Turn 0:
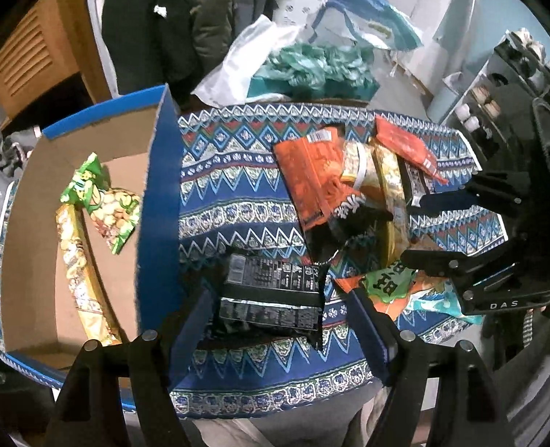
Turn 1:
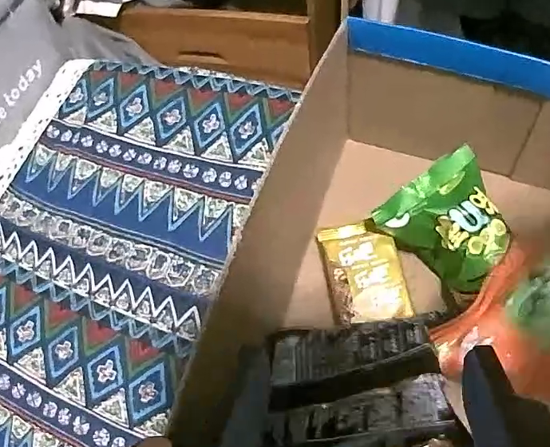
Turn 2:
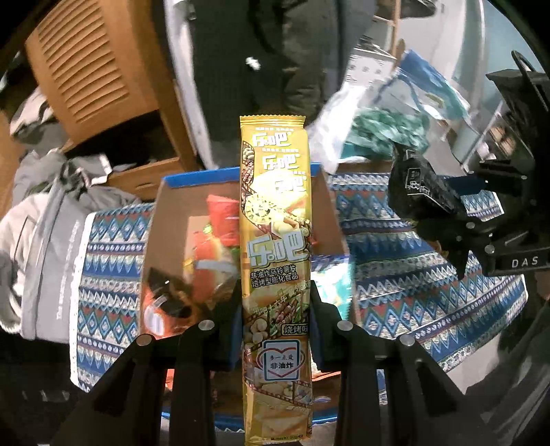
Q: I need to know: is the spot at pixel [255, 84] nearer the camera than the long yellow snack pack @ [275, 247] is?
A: No
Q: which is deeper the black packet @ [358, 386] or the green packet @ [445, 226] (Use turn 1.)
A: The green packet
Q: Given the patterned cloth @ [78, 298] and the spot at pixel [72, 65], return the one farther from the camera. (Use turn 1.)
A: The spot at pixel [72, 65]
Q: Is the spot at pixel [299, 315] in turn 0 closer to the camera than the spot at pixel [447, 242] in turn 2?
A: No
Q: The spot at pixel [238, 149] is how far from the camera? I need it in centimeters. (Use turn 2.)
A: 72.3 centimetres
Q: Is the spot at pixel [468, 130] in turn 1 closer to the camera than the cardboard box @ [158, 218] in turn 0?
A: No
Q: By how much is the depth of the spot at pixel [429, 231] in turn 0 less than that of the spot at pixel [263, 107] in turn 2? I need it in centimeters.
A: 16.7 centimetres
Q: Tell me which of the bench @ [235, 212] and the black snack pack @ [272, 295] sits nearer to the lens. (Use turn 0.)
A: The black snack pack
